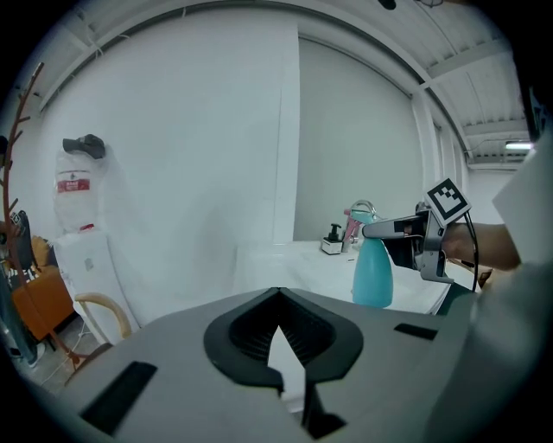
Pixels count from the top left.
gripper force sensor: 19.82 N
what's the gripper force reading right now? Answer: 19.82 N
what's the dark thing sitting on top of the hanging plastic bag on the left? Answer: looks like a dark cap
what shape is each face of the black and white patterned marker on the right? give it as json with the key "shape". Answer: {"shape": "square"}
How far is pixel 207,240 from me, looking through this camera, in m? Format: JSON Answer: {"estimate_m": 0.530}
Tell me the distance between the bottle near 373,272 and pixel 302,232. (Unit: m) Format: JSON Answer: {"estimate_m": 0.575}
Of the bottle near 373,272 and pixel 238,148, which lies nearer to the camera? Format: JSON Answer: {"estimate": "bottle near 373,272"}
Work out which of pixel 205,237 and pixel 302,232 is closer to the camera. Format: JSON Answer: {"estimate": "pixel 205,237"}
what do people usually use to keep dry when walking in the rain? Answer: an umbrella
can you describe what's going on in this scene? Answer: someone's arm is on the right with a gripper device that's holding a teal bottle by a white counter. there's a soap dispenser on the counter, and the walls are mostly plain white. on the left there's a wooden coat stand, a hanging plastic bag and part of a chair.
